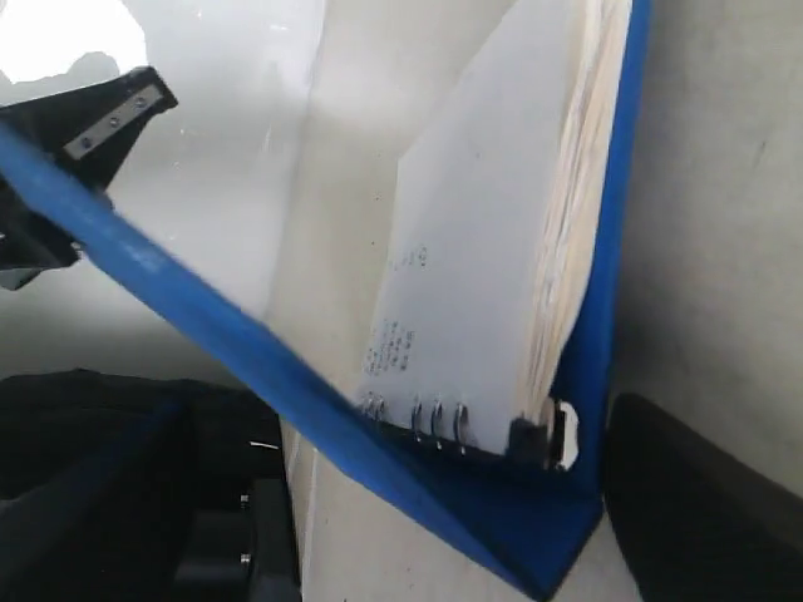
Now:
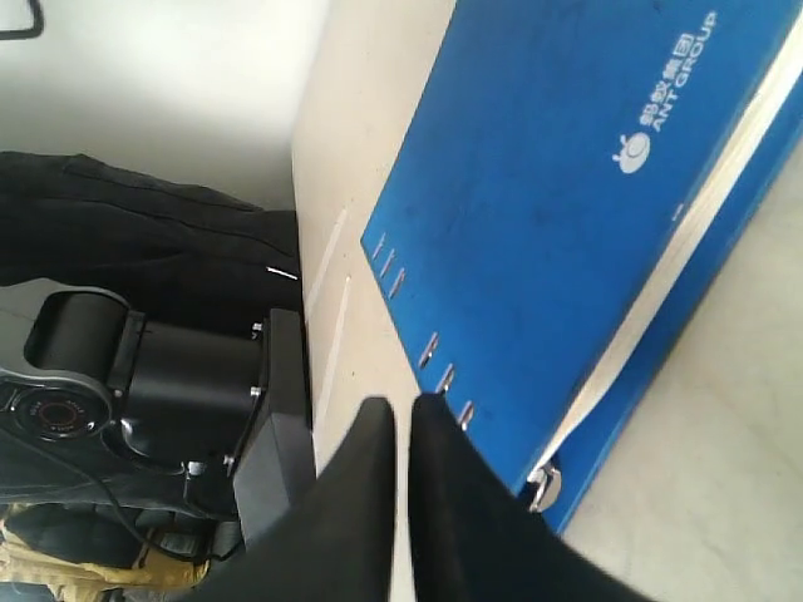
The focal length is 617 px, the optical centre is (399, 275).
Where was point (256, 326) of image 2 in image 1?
[243, 498]
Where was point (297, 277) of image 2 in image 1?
[278, 448]
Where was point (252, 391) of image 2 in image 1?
[243, 558]
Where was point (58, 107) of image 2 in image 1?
[54, 330]
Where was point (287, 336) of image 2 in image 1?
[271, 502]
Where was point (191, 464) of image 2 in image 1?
out of view
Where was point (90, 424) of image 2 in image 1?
out of view
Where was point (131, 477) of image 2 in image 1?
out of view
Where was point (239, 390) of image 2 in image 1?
[229, 561]
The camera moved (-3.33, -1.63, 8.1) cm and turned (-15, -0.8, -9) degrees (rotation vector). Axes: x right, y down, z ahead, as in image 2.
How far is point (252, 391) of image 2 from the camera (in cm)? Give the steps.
Match in image 1: (243, 558)
Lens distortion: small
Corrected for the turn = (243, 558) rotated by (15, 0.8, 9) degrees = (236, 355)
Disparity in y = 355 - 391 = -36 px
Pixels from centre = 355 - 275 = 80 px
Depth = (focal length · move down - pixels from centre · move ahead) / disparity = (617 · (-1.63) - 80 · 8.1) / (-36) = (-1005.71 - 648) / (-36) = -1653.71 / (-36) = 45.9 cm
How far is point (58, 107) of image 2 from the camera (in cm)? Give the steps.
Match in image 1: (54, 330)
Lens distortion: small
Corrected for the turn = (54, 330) rotated by (15, 0.8, 9) degrees = (66, 113)
Disparity in x = 66 - 58 = 8 px, too small to triangulate
Depth ≈ 78.8 cm
